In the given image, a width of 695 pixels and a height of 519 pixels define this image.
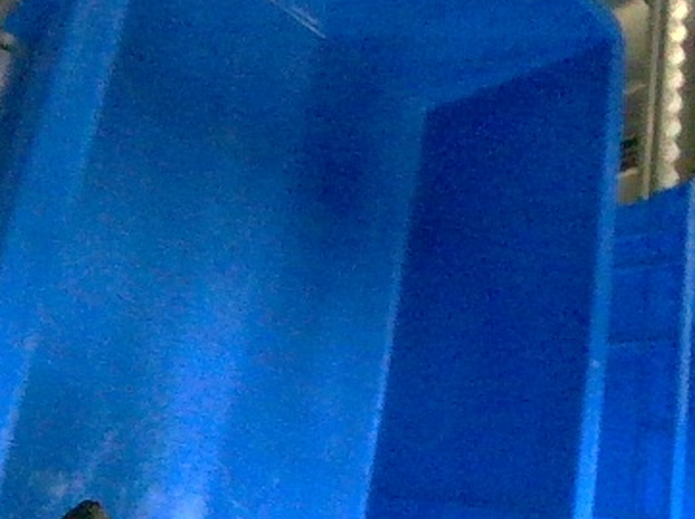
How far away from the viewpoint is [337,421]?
0.538m

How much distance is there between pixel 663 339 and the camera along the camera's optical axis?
58.3cm

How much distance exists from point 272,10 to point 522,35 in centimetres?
17.6

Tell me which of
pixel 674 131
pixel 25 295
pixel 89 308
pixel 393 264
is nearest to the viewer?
pixel 25 295

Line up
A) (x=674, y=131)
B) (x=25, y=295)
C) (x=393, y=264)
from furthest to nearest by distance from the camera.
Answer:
(x=674, y=131)
(x=393, y=264)
(x=25, y=295)

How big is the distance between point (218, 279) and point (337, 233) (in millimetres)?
113

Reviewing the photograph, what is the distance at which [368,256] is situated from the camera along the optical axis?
1.929 feet

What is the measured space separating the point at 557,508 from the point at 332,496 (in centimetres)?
15.6

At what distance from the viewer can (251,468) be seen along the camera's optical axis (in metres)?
0.481

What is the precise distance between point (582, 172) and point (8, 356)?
0.400 metres

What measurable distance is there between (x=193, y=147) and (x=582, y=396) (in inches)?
11.32

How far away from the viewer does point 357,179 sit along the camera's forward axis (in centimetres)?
59.2

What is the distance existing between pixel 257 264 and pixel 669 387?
0.318 metres

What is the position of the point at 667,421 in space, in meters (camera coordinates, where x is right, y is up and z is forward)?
(0.236, -0.120, 0.558)

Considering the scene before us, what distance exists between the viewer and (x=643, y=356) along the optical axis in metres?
0.588

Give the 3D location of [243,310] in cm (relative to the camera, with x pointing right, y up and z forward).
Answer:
(-6.8, -3.4, 50.0)

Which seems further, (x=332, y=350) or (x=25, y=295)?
(x=332, y=350)

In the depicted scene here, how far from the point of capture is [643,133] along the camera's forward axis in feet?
3.389

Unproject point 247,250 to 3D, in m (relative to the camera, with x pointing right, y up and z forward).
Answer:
(-0.066, 0.005, 0.511)

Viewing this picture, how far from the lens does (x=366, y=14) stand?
562 millimetres

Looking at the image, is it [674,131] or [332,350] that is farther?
[674,131]

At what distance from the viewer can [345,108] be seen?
0.598 metres

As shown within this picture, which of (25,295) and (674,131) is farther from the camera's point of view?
(674,131)
